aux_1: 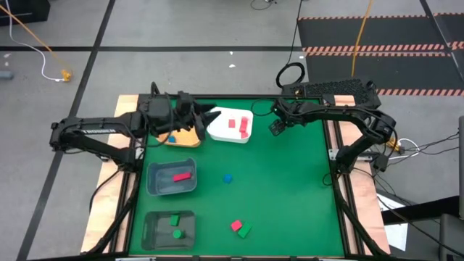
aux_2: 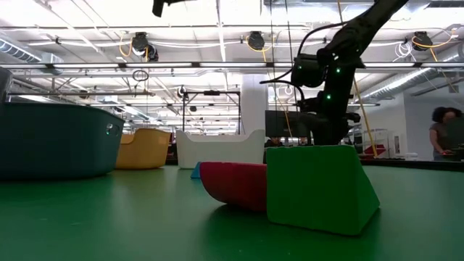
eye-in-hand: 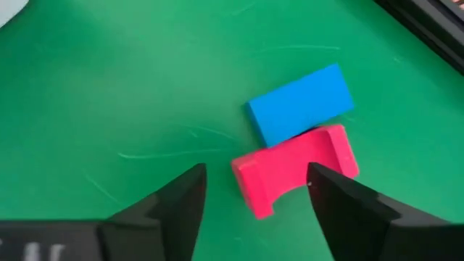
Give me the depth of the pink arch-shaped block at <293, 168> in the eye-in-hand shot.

Somewhere near 13.2 centimetres.

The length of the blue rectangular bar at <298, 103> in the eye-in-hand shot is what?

Best guess, 6.0 centimetres.

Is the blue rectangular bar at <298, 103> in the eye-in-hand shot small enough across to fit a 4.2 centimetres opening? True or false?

true

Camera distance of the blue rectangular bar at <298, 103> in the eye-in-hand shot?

That's 13.3 centimetres.

